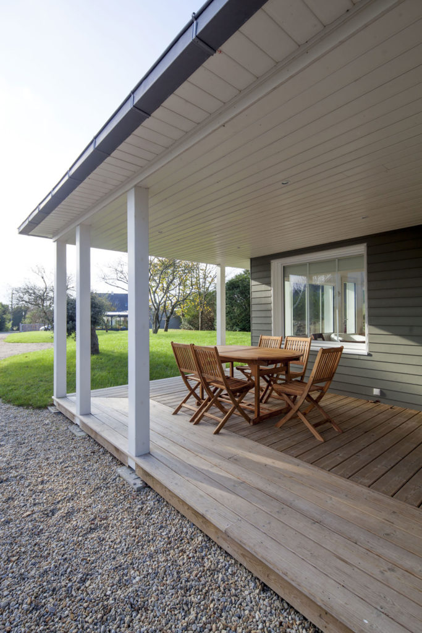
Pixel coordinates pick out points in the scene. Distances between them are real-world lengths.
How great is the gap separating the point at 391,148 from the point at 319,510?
2.52 m

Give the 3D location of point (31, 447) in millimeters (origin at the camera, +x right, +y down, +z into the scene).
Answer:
(-1962, 1438, 3311)

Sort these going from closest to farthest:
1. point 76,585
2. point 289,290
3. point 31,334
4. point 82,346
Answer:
point 76,585, point 82,346, point 289,290, point 31,334

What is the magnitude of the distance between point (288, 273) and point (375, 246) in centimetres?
180

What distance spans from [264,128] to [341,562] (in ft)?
8.05

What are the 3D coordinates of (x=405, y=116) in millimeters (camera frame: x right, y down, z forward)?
(1176, -1208, 1827)

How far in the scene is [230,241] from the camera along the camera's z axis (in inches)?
201

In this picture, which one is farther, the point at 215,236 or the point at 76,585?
the point at 215,236

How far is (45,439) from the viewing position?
3.54 metres

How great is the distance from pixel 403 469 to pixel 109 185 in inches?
138

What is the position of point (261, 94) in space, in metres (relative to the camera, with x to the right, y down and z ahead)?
(0.26, -1.16, 1.58)

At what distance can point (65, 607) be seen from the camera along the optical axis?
144 centimetres

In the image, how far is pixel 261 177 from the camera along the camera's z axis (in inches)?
106

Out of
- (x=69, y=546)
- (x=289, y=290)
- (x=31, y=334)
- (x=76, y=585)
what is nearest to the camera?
(x=76, y=585)

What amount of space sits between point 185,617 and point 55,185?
134 inches

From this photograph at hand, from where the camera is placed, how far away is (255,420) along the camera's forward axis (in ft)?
11.4

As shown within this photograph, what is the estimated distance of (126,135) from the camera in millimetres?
2004

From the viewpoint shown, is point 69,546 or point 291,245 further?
point 291,245

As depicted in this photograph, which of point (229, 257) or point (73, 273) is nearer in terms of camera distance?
point (229, 257)

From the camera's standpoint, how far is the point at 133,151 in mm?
2215

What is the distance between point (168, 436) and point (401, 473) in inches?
79.9

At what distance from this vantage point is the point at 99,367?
7711 mm

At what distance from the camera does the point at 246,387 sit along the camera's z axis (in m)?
3.42
